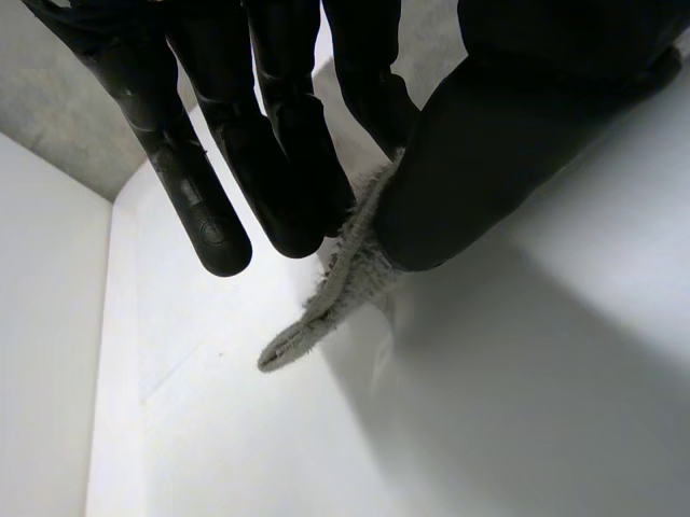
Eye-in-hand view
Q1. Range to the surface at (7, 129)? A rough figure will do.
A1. 64 cm.

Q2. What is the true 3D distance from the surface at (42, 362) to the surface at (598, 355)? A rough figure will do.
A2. 44 cm.

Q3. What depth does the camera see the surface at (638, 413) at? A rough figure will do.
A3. 15 cm.

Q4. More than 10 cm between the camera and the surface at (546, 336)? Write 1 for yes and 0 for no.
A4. 1

